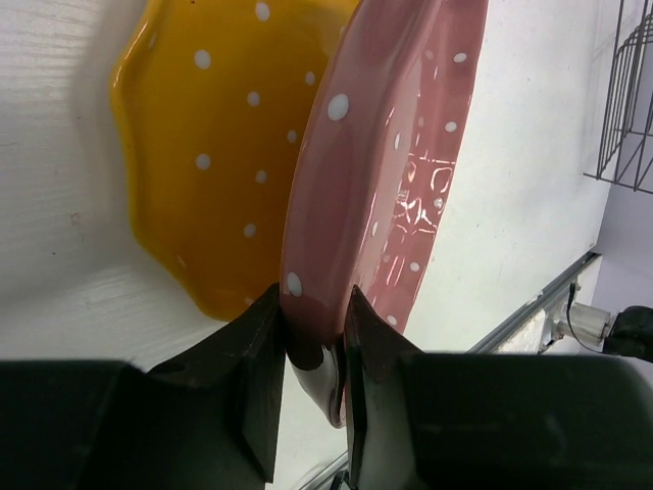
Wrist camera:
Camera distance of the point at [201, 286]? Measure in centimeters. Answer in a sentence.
The point at [201, 286] has a depth from the camera of 18.6 cm.
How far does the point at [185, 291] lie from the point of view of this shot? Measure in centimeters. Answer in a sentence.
The z-distance from the camera to the point at [185, 291] is 19.6 cm.
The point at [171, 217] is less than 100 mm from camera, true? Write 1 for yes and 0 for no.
0
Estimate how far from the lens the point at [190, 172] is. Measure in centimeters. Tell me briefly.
The point at [190, 172] is at a depth of 16.9 cm.
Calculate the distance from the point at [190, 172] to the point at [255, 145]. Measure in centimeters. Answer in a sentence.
The segment joining the point at [190, 172] and the point at [255, 145] has a length of 3.2 cm.
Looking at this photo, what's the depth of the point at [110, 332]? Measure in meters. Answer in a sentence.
The camera is separated from the point at [110, 332] by 0.175 m.
